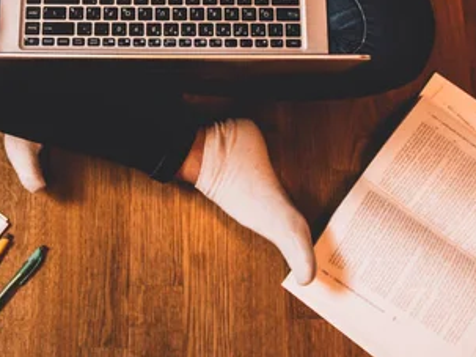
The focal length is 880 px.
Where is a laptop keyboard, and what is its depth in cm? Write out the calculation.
Pixel: (162, 3)
Edges: (24, 0), (300, 3)
Apparent size = √((300 - 24)² + (3 - 0)²) = 276 px
True size ≈ 27.5 cm
Depth = focal length × true size / apparent size = 880 × 27.5 / 276 = 87.7 cm
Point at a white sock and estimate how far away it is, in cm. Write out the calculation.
Pixel: (255, 192)
Edges: (209, 128), (311, 280)
Apparent size = √((311 - 209)² + (280 - 128)²) = 183 px
True size ≈ 21.0 cm
Depth = focal length × true size / apparent size = 880 × 21.0 / 183 = 101.0 cm
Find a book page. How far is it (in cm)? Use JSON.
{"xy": [472, 195], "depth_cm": 102.4}
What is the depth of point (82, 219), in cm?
107.7
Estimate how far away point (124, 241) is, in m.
1.071
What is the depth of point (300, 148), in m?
1.095
